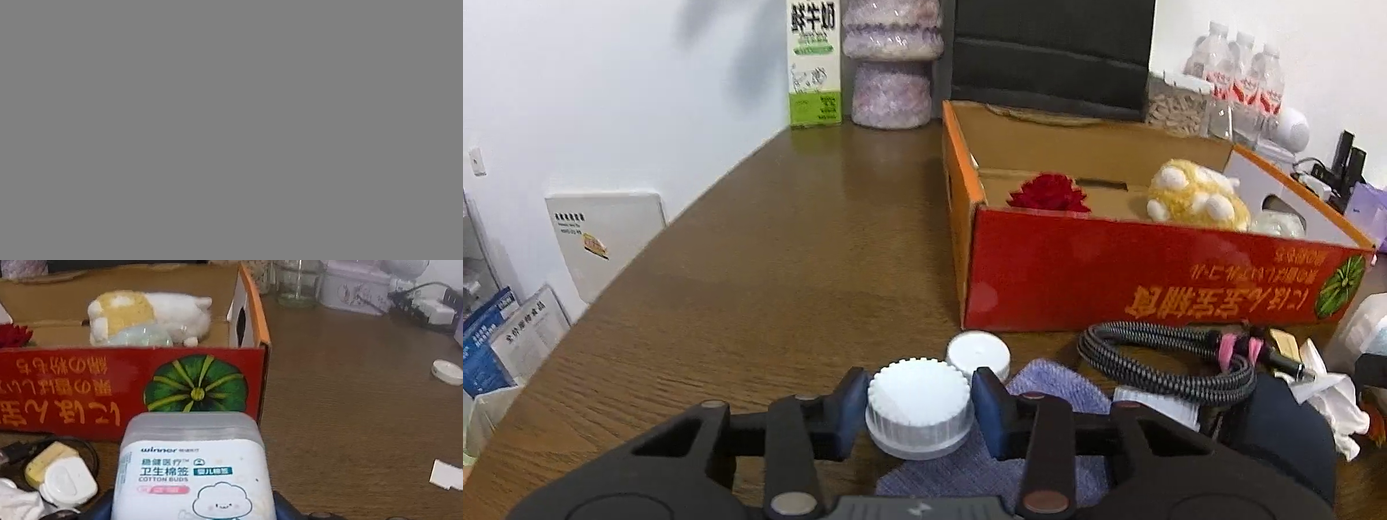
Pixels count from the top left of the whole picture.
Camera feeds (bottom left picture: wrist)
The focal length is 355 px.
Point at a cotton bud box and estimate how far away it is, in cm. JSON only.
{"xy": [193, 494], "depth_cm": 10.4}
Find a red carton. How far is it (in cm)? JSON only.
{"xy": [65, 394], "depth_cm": 20.8}
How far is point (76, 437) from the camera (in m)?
0.223
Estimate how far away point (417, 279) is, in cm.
51.6
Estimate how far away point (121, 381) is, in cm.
20.0
